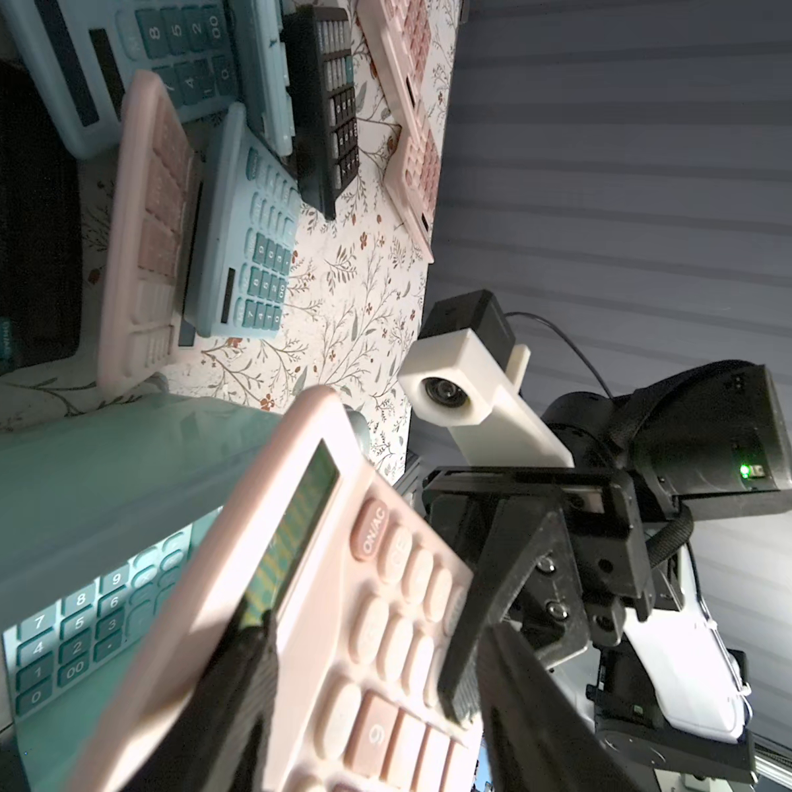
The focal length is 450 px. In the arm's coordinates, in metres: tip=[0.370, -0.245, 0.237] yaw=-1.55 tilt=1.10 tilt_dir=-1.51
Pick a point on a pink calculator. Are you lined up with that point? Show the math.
Pink calculator: pixel (321, 551)
Spot straight below the gripper: (123, 527)
Offset right in the picture ≈ 0.011 m
Offset up in the picture ≈ 0.009 m (measured in the arm's xy plane; from this camera angle, the point appears below the landing spot)
Picture right, in the arm's axes = (cos(yaw), sin(yaw)) = (cos(-1.55), sin(-1.55)) = (0.021, -1.000)
Picture up, in the arm's axes = (-sin(yaw), cos(yaw)) = (1.000, 0.021)
Move = offset right · picture right + offset up · picture up = 0.011 · (0.021, -1.000) + 0.009 · (1.000, 0.021) = (0.009, -0.011) m
Goal = tip + move = (0.370, -0.245) + (0.009, -0.011) = (0.379, -0.256) m
Length of the move = √(0.009² + (-0.011)²) = 0.014 m
Lined up (within 0.02 m)? 0.014 < 0.02, so yes
